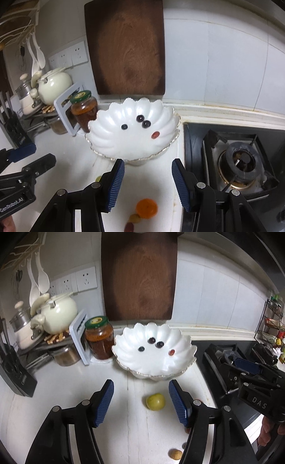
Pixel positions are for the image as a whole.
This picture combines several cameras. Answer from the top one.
Going straight from the white scalloped bowl at (106,131) to the red grape at (155,135) covers 170 millimetres.
From the lens, the yellow grape at (134,218) is about 181 millimetres away.
Relative to the camera, the gas stove at (242,160) sits at a depth of 211 millimetres.
